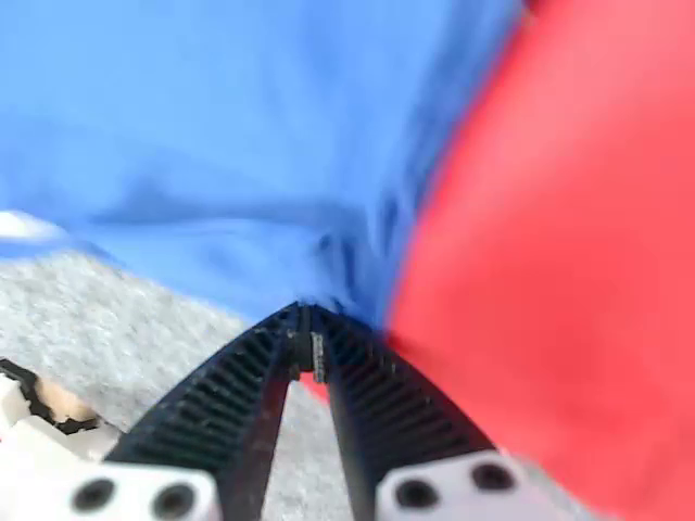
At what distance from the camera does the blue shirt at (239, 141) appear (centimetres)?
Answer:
approximately 14.9 centimetres
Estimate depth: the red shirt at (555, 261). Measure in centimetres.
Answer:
approximately 12.4 centimetres
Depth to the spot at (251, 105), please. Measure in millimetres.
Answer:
approximately 145 millimetres
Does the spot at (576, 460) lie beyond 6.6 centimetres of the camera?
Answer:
yes
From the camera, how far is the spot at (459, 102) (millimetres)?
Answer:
approximately 124 millimetres
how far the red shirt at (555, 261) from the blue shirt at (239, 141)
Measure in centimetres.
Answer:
approximately 9.5 centimetres
